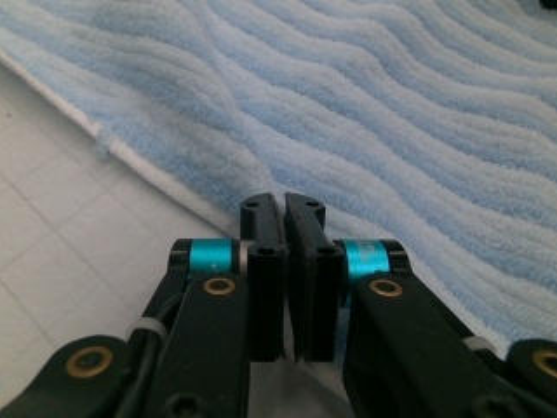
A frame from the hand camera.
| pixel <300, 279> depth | 8.1 cm |
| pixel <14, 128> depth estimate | 12.6 cm |
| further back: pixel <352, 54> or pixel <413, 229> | pixel <352, 54> |
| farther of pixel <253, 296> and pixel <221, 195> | pixel <221, 195> |
